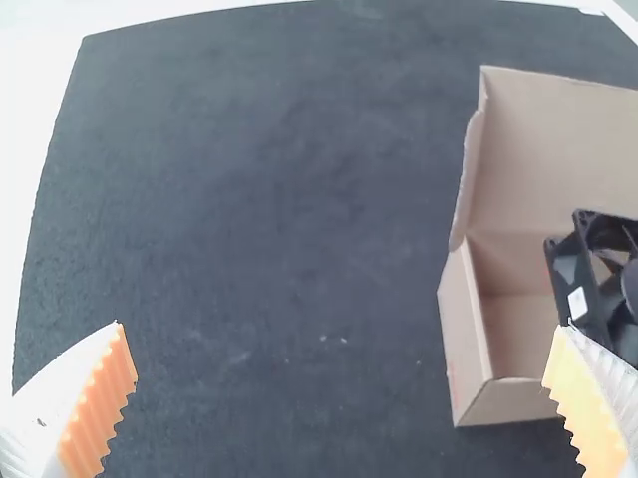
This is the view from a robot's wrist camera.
Determine whether the spot at pixel [186, 296] is located at a distance greater than 20 centimetres from the camera. Reply YES or NO.
YES.

Determine whether the spot at pixel [278, 88] is located at a distance greater than 49 centimetres from the camera. Reply YES or NO.
YES.

Determine whether the spot at pixel [270, 82] is located at a distance greater than 100 centimetres from the camera. Reply YES or NO.
NO.

Determine whether the spot at pixel [243, 179] is located at a distance greater than 42 centimetres from the camera. Reply YES or NO.
YES.

Determine whether the spot at pixel [282, 329] is located at a distance greater than 20 centimetres from the camera. Reply YES or NO.
YES.

Determine whether the spot at pixel [247, 431] is located at a distance greater than 20 centimetres from the camera. Reply YES or NO.
YES.

dist the spot at pixel [278, 88] to the spot at pixel [247, 431], in cm?
43.3

